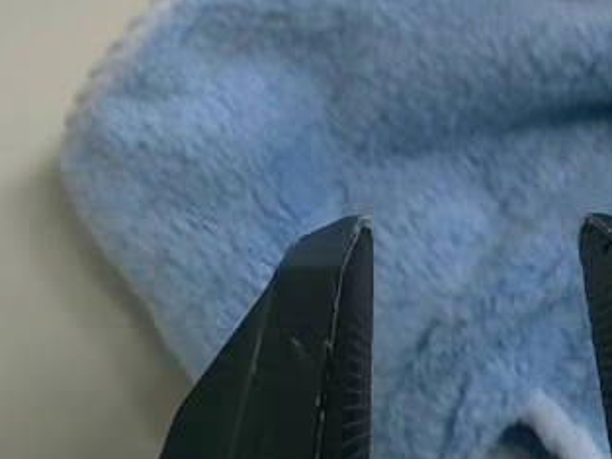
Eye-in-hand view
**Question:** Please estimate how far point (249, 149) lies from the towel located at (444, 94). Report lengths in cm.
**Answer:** approximately 4.1 centimeters

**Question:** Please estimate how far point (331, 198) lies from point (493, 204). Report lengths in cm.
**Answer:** approximately 3.4 centimeters

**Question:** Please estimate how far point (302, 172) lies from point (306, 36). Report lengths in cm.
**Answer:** approximately 2.9 centimeters

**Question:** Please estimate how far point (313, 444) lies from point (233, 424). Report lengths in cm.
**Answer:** approximately 0.8 centimeters

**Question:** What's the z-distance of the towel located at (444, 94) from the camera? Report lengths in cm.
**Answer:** approximately 15.3 centimeters

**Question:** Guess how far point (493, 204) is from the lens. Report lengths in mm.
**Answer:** approximately 161 millimeters

